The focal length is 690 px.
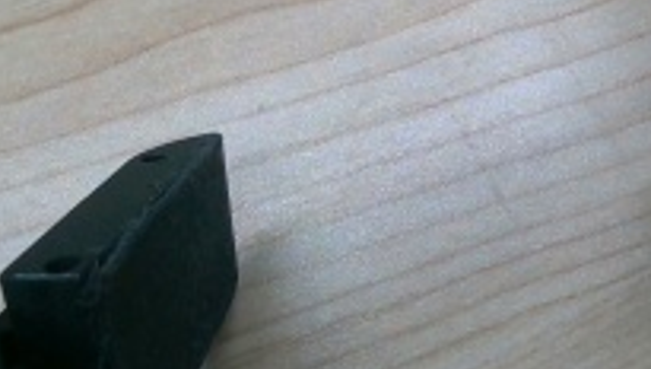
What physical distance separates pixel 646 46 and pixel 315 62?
0.057 m

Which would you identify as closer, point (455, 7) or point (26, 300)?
point (26, 300)

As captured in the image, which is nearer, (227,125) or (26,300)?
(26,300)

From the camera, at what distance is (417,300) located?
9.9 cm

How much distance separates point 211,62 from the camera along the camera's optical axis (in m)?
0.122

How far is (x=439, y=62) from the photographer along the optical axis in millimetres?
116

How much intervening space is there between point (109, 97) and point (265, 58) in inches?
1.03

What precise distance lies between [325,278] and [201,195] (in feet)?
0.083

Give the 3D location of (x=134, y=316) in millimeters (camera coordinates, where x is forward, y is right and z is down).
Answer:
(72, -18, 13)

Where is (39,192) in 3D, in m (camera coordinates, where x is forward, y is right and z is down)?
(0.116, -0.044, 0.001)

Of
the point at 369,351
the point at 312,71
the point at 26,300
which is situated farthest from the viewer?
the point at 312,71

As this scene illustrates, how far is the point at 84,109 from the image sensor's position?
0.121 metres

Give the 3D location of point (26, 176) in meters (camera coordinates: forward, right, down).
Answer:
(0.117, -0.046, -0.001)

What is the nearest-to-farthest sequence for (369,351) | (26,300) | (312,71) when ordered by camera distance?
(26,300)
(369,351)
(312,71)

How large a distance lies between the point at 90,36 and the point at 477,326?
0.083 meters

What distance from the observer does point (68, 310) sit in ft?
0.219

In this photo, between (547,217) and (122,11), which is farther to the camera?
(122,11)

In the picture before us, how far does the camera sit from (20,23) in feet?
0.431

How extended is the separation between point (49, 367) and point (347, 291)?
43mm

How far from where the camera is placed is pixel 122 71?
0.124 metres

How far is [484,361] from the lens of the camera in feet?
0.308

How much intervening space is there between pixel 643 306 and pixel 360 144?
5.0cm

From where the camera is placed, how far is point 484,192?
0.105 m
